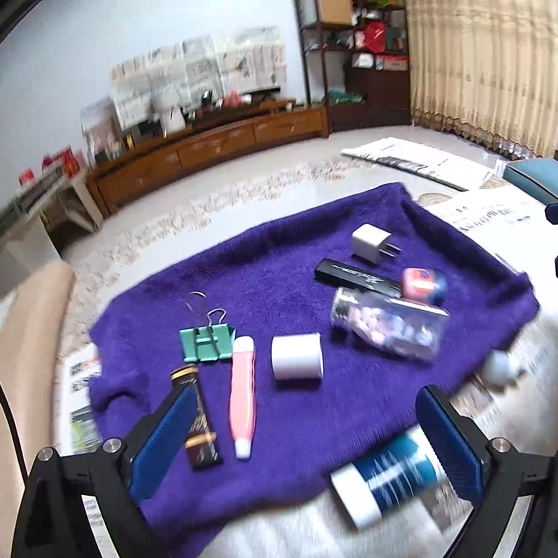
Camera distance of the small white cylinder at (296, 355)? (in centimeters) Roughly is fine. 17 centimeters.
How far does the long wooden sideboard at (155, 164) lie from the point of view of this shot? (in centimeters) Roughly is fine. 145 centimeters.
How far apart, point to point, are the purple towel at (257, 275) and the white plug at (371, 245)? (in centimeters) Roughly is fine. 11 centimeters.
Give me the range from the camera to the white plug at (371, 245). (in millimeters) 239 millimeters.
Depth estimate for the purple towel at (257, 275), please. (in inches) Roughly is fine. 10 inches.
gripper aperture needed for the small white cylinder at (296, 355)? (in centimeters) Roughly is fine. 3 centimeters.
